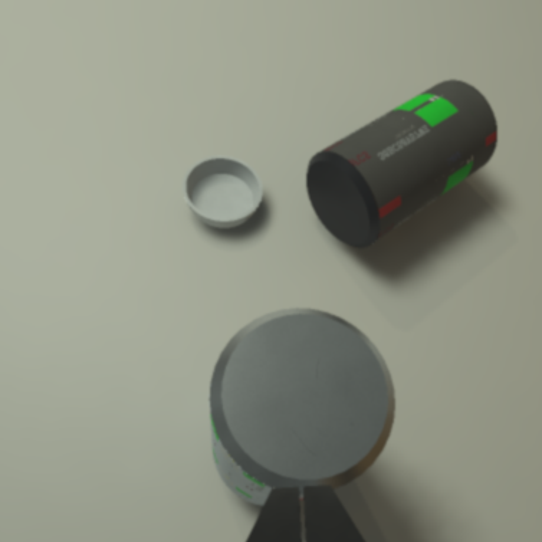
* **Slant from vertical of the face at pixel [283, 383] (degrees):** 90°
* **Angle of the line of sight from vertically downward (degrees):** 28°
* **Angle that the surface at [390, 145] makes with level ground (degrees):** 0°
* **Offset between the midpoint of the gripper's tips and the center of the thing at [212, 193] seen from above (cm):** 20.0 cm
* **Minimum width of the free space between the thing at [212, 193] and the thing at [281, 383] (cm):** 10.7 cm
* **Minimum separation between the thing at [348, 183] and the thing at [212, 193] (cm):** 2.9 cm
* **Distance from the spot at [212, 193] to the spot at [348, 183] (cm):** 10.0 cm
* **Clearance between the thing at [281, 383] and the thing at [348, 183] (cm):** 9.8 cm
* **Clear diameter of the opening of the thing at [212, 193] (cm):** 4.7 cm
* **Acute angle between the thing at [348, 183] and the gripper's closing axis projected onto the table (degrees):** 37°
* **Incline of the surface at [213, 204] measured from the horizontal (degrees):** 0°
